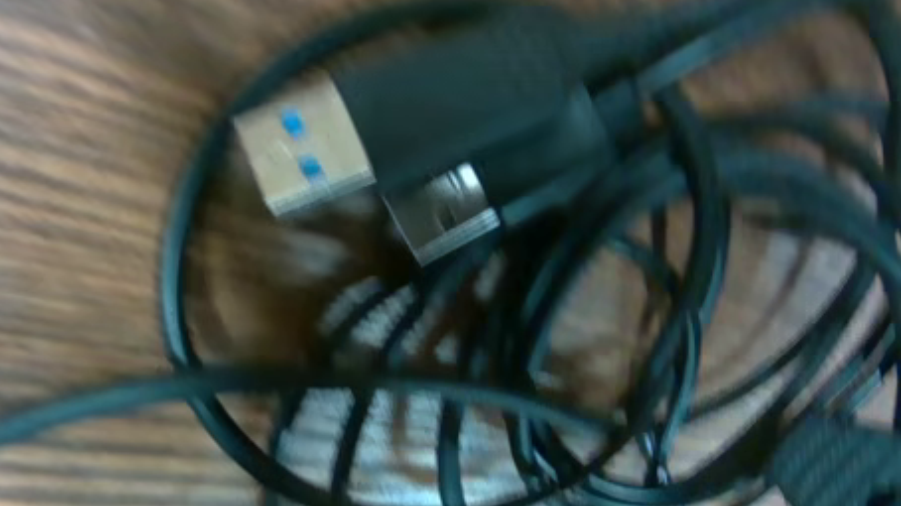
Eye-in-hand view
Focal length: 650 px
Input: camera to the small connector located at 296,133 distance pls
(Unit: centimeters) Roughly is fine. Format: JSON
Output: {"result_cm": 8}
